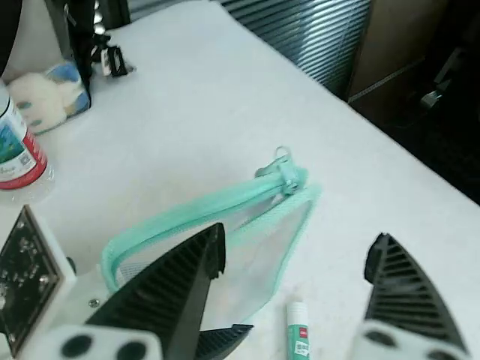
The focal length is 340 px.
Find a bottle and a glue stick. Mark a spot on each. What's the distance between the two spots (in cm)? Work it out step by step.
Bottle: at (25, 169), depth: about 35.3 cm
Glue stick: at (297, 313), depth: about 35.4 cm
Gap across the image: about 31.7 cm
Depth gap = 35.4 - 35.3 = 0.1 cm
Total distance = sqrt(gap across the image^2 + depth gap^2) = sqrt(31.7^2 + 0.1^2) = 31.7 cm
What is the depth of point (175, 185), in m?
0.43
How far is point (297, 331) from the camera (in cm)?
34.4
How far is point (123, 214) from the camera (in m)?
0.40
